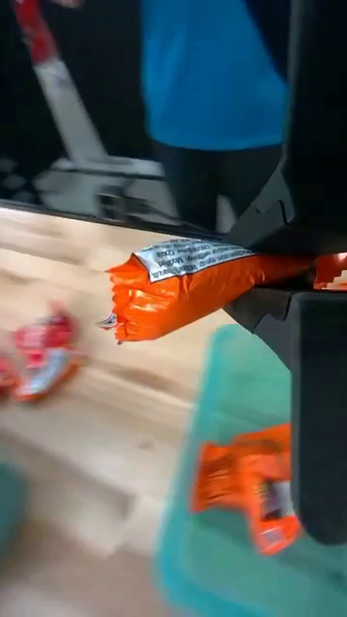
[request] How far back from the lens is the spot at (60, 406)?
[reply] 30.8 centimetres
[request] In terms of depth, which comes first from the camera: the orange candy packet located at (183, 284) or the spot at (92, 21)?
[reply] the orange candy packet located at (183, 284)
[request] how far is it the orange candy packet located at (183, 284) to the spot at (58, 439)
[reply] 27.5 centimetres
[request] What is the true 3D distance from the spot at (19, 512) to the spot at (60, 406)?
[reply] 9.0 centimetres
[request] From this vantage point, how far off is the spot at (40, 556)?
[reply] 23.3 centimetres
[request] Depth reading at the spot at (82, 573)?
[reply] 22.4 centimetres
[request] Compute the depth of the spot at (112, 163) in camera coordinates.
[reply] 239.8 centimetres
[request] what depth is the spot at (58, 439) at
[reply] 28.8 centimetres
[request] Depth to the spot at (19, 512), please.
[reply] 24.9 centimetres
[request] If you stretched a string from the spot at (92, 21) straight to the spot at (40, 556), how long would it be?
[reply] 215.0 centimetres
